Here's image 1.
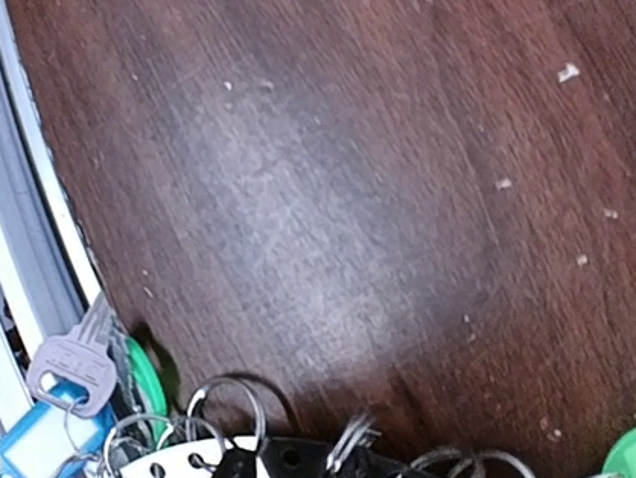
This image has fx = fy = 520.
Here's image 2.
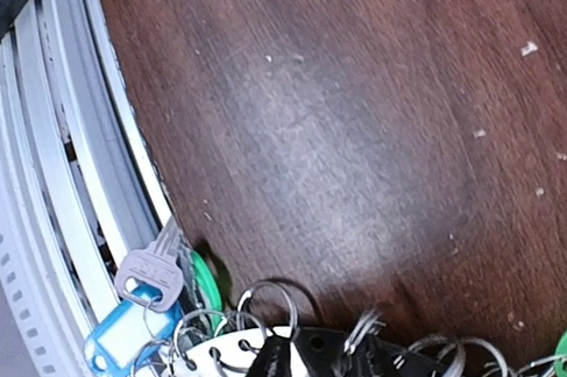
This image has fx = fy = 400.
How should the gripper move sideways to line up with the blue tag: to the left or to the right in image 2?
left
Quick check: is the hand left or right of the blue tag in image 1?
right
